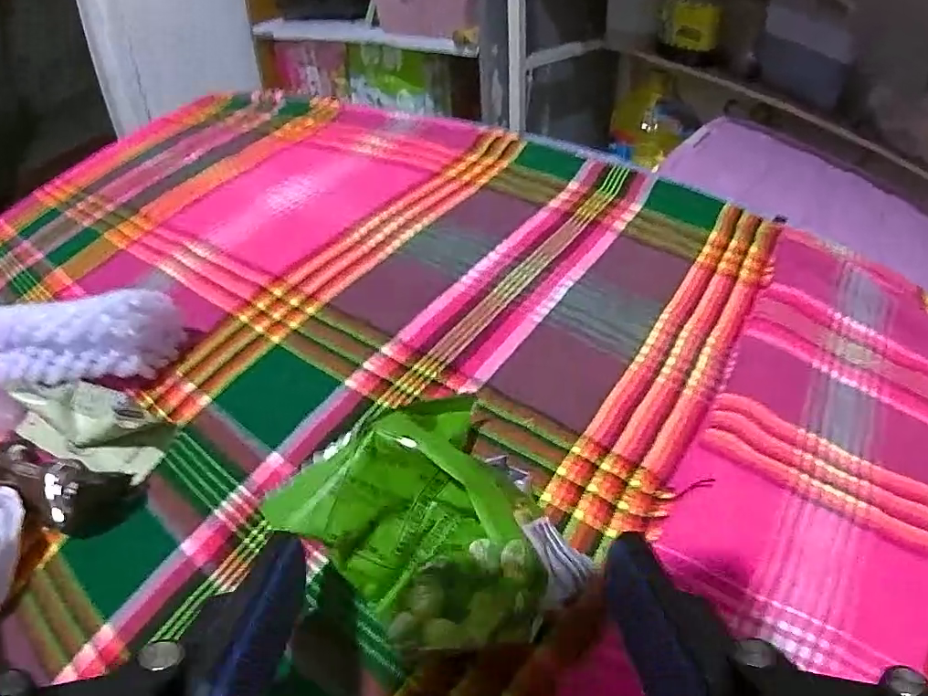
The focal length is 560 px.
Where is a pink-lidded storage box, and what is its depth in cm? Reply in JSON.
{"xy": [411, 8], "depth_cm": 78.2}
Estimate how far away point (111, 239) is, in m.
0.274
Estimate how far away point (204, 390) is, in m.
0.190
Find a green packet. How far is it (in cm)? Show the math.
Pixel: (416, 520)
Edge pixels: (348, 432), (521, 641)
Apparent size = √((521 - 348)² + (641 - 432)²) = 271 px
Physical size ≈ 6.2 cm
Distance = focal length · physical size / apparent size = 560 · 6.2 / 271 = 12.8 cm
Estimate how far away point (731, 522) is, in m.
0.144
